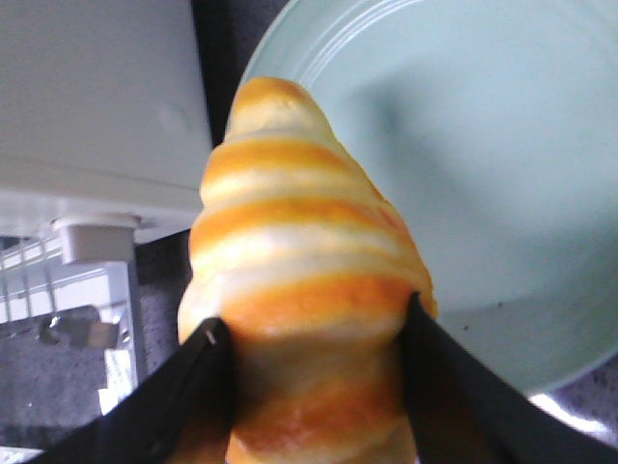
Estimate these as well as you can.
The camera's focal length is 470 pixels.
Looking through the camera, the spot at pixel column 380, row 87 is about 9 inches away.
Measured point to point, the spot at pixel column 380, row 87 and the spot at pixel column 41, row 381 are 13 inches apart.
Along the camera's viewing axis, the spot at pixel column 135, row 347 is 10 inches out.
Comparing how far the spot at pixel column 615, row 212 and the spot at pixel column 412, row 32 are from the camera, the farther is the spot at pixel column 412, row 32.
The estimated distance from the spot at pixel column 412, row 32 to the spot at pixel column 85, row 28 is 6 inches.
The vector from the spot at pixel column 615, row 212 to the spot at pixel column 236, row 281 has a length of 5 inches.
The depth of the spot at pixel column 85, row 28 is 8 inches.
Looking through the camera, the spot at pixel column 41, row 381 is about 15 inches away.
